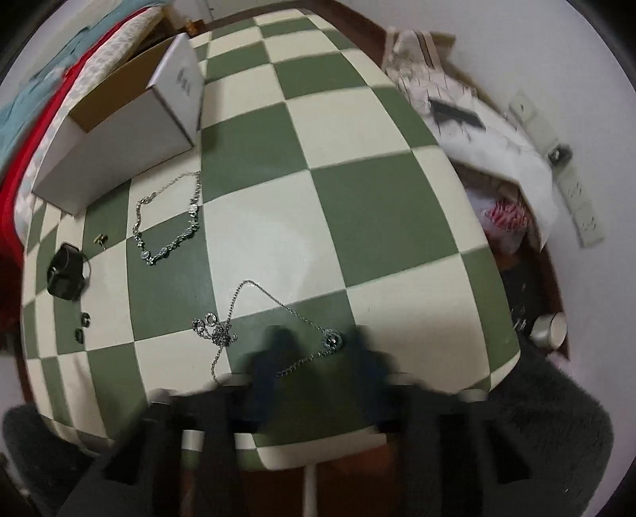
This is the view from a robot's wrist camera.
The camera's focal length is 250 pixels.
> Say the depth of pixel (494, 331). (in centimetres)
12.0 centimetres
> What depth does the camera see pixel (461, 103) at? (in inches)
17.7 inches
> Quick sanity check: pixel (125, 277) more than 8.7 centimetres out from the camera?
yes
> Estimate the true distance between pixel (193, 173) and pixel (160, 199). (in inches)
1.3 inches
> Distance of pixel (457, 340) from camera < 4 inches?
no
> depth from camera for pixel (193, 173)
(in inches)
6.1 inches
